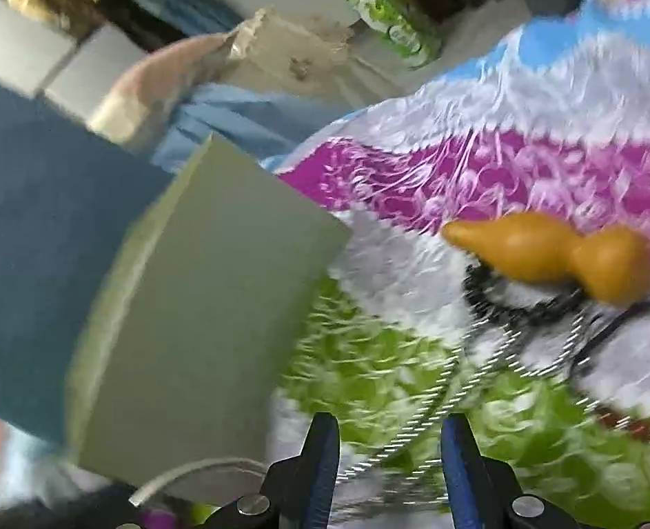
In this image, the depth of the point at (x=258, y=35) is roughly 68.7cm.
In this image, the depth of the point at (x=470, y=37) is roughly 120.0cm.
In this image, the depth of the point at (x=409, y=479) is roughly 14.4cm.
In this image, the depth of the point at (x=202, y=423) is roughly 19.0cm.
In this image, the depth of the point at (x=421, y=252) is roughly 21.2cm.
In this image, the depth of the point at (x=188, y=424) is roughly 18.6cm.
